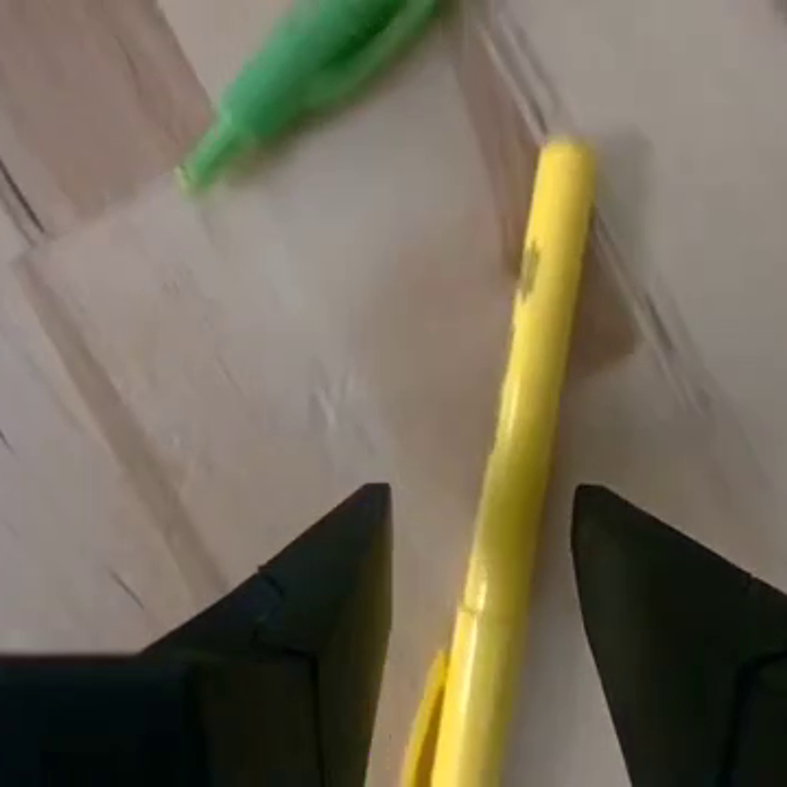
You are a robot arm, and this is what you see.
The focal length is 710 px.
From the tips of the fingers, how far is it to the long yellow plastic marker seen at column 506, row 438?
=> 1.4 centimeters.
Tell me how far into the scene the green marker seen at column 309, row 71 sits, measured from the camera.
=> 11.1 centimeters.
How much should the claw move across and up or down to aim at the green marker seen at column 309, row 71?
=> 2.9 centimeters left, 6.6 centimeters up.
